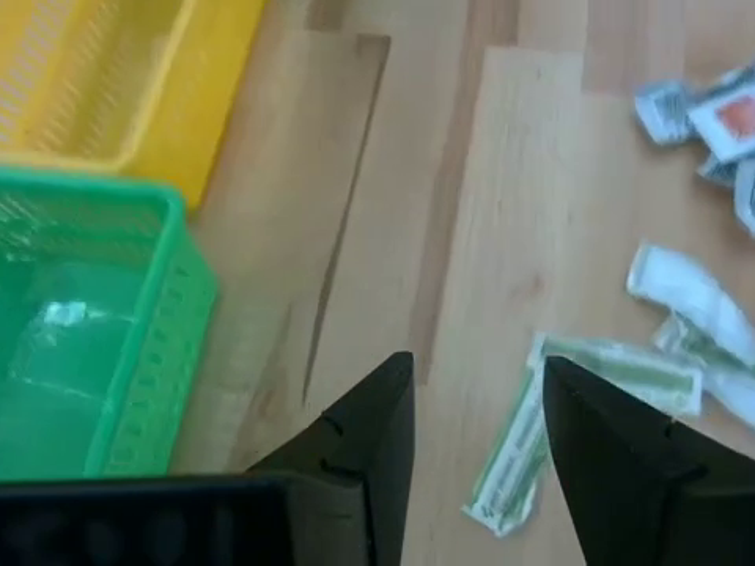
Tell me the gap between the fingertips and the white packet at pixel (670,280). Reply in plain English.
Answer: Around 10.9 centimeters, I'd say.
